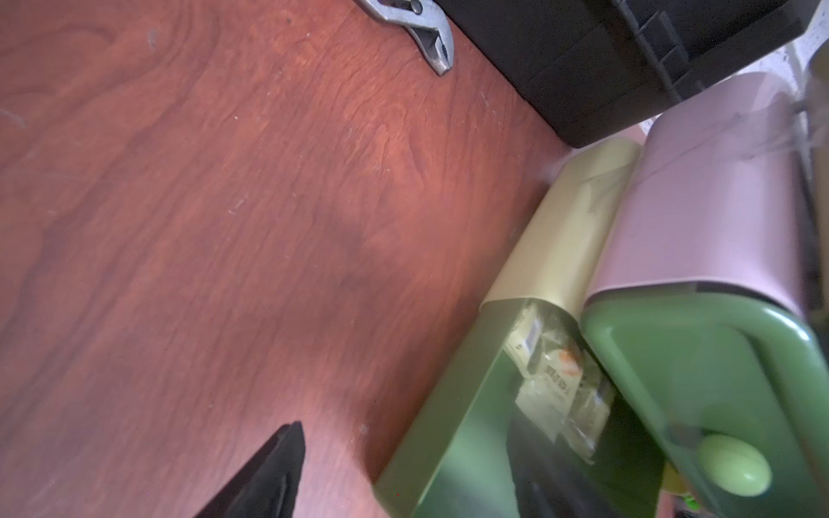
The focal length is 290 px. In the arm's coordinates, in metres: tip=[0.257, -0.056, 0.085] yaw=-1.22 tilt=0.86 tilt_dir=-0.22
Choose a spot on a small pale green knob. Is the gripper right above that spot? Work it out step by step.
Small pale green knob: at (735, 465)
Going straight down, the gripper lands at: (335, 389)
Error right in the image ~ 0.155 m
Error up in the image ~ -0.029 m
Image right, in the arm's axes = (cos(yaw), sin(yaw)) = (cos(-1.22), sin(-1.22)) = (0.344, -0.939)
Image up, in the arm's axes = (-sin(yaw), cos(yaw)) = (0.939, 0.344)
Move = error right * image right + error up * image up = 0.155 * (0.344, -0.939) + (-0.029) * (0.939, 0.344) = (0.026, -0.156) m
Target = tip + move = (0.257, -0.056) + (0.026, -0.156) = (0.283, -0.212) m
Distance to move = sqrt(0.026**2 + (-0.156)**2) = 0.158 m
Lined up (within 0.02 m)? 0.158 >= 0.02, so no
